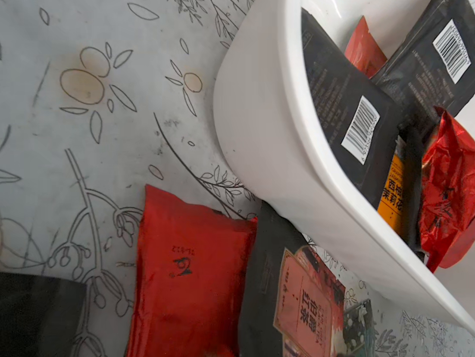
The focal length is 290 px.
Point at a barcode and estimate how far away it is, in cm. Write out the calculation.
Location: (449, 45)
Endpoints: (442, 30), (463, 74)
Apparent size = √((463 - 442)² + (74 - 30)²) = 49 px
Actual size ≈ 3.2 cm
Depth = focal length × actual size / apparent size = 290 × 3.2 / 49 = 18.9 cm
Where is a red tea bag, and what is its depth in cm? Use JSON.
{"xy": [454, 162], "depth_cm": 16.9}
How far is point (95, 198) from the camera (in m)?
0.10
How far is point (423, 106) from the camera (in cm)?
19.3
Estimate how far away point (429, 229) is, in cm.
16.7
